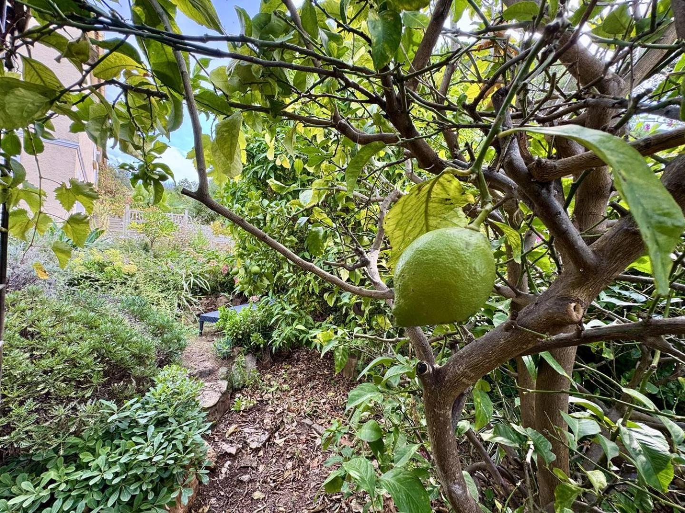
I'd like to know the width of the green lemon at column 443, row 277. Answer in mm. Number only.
67
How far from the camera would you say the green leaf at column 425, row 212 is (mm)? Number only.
290
